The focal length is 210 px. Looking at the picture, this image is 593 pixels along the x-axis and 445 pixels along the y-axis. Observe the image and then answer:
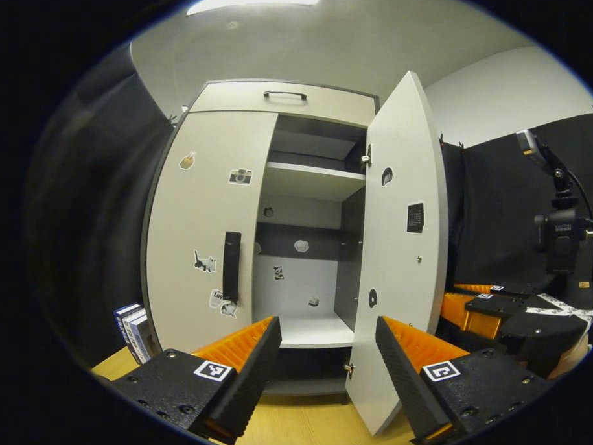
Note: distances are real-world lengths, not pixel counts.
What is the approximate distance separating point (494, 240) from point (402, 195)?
965 millimetres

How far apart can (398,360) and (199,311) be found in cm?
41.6

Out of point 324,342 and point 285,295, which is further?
point 285,295

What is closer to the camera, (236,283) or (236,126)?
(236,283)

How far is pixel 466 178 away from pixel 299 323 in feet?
4.121

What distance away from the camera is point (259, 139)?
434 mm

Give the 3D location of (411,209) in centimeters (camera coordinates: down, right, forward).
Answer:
(-2.1, 15.3, 24.5)

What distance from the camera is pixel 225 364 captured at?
3.15 inches

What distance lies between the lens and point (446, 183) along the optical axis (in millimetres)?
908

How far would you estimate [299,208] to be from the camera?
745mm

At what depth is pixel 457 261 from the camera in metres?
0.886

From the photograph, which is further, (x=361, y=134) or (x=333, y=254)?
(x=333, y=254)

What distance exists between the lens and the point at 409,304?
8.60 inches

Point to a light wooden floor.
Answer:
(297, 432)

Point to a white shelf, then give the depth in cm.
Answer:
(314,179), 52.3 cm

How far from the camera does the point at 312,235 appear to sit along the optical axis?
735 millimetres

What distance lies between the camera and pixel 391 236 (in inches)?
11.83

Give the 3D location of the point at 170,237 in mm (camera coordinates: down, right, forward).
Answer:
(35, -275, 387)

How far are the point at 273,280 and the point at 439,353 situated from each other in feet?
2.226
